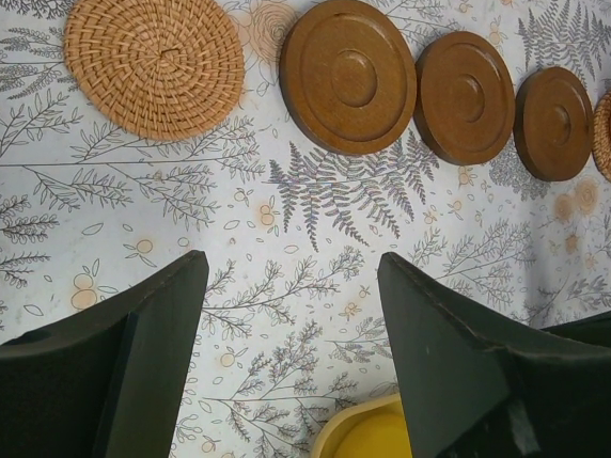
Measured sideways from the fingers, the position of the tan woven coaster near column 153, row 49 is 81 mm to the left.
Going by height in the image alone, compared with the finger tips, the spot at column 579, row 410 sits lower.
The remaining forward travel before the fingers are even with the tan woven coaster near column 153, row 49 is 140 mm.
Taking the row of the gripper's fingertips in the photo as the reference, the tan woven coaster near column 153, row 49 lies above it.
